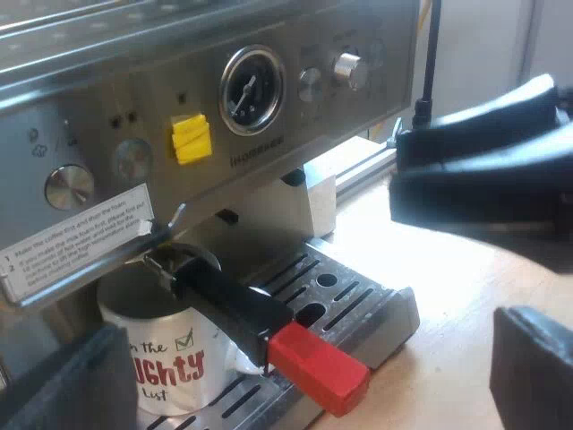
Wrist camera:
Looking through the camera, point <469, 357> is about 0.490 meters away.
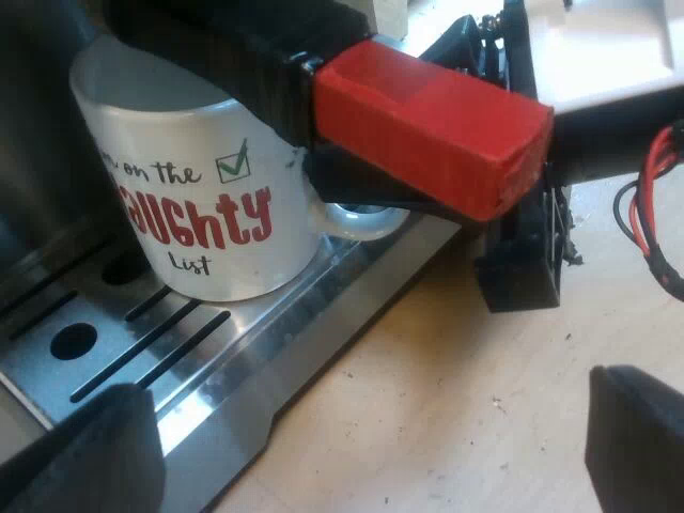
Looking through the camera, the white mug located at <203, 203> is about 0.232 meters away.
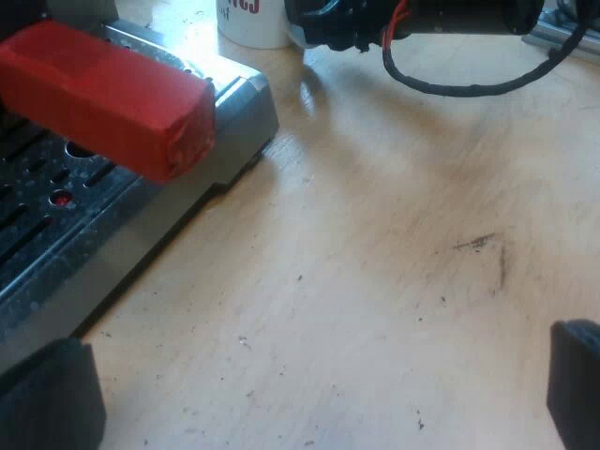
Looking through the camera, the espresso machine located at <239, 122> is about 0.355 meters away.
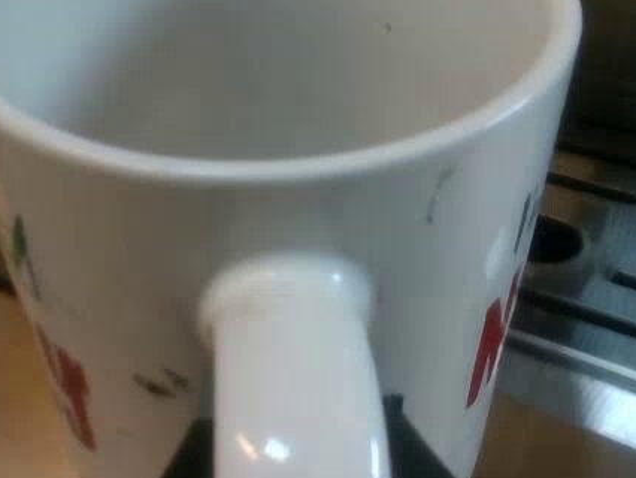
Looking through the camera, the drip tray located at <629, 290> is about 0.236 meters away.
